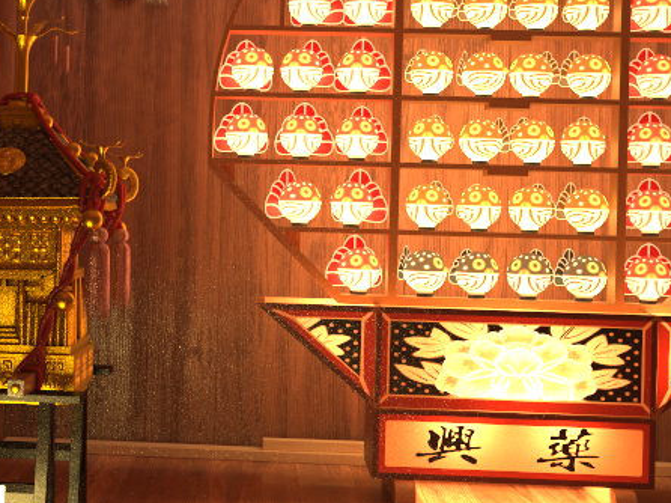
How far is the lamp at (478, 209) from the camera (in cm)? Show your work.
Edge pixels: (463, 221), (494, 190)
True size ≈ 14.5 cm
Size in the image = √((494 − 463)² + (221 − 190)²) = 44 px
Focal length ≈ 1330 px
Depth = focal length × true size ÷ size in the image = 1330 × 14.5 ÷ 44 = 438.3 cm
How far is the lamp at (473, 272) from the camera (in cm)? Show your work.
Edge pixels: (455, 258), (494, 285)
True size ≈ 15.6 cm
Size in the image = √((494 − 455)² + (285 − 258)²) = 47 px
Depth = focal length × true size ÷ size in the image = 1330 × 15.6 ÷ 47 = 441.4 cm
